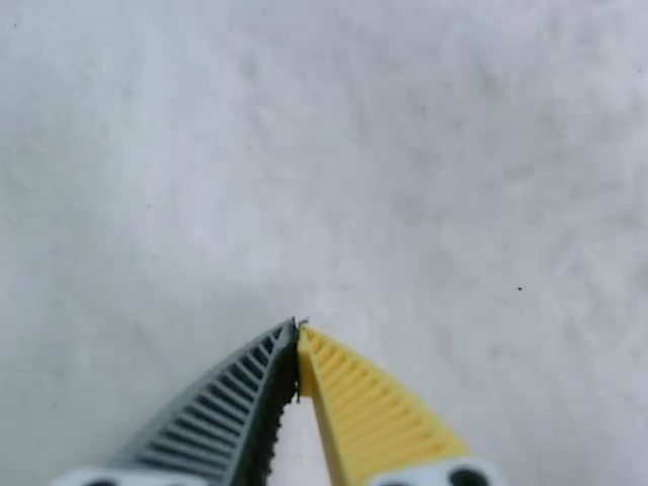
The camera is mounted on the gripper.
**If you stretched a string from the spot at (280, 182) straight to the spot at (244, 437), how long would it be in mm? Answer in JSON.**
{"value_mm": 89}

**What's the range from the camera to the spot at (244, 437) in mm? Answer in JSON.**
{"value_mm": 87}

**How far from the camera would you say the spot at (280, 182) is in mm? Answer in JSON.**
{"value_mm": 154}

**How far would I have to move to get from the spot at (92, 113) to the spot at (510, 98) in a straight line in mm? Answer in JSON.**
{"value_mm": 146}

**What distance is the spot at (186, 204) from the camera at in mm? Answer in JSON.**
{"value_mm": 153}

